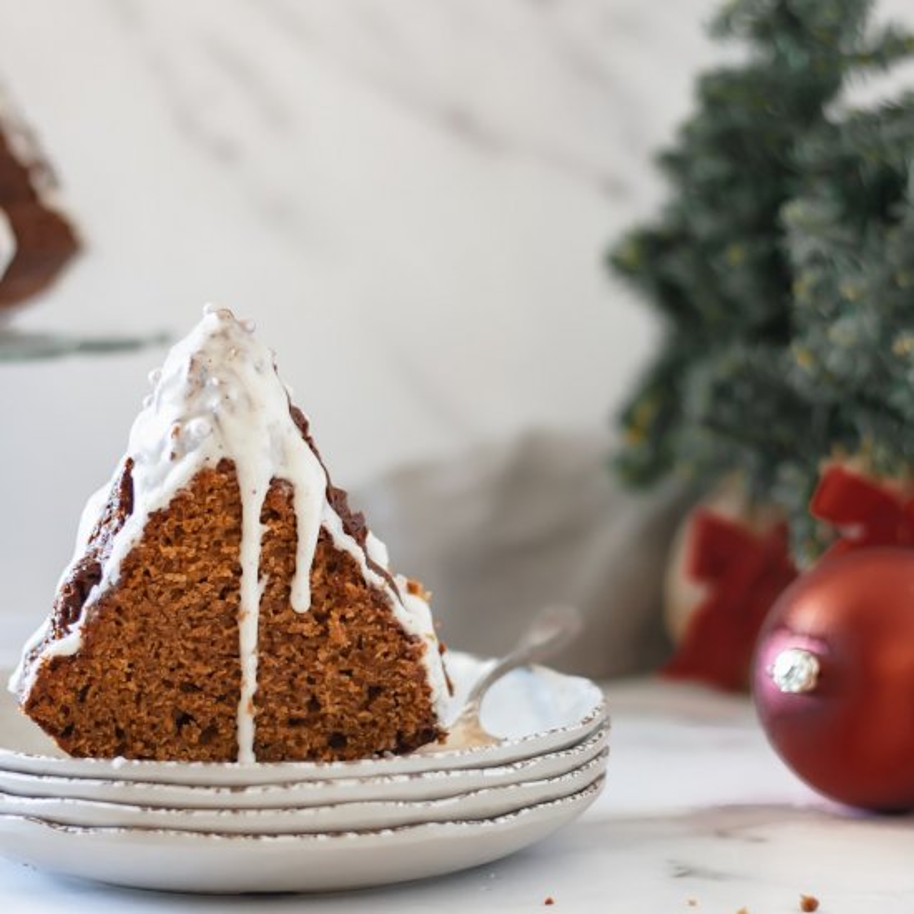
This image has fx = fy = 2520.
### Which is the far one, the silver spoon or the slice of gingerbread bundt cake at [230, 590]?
Of the silver spoon and the slice of gingerbread bundt cake at [230, 590], the one farther from the camera is the silver spoon.

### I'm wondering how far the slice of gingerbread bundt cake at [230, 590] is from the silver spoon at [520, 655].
Going straight from the silver spoon at [520, 655] to the slice of gingerbread bundt cake at [230, 590] covers 11.3 centimeters.

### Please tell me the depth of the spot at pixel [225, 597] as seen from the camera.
The spot at pixel [225, 597] is at a depth of 55.3 centimeters.

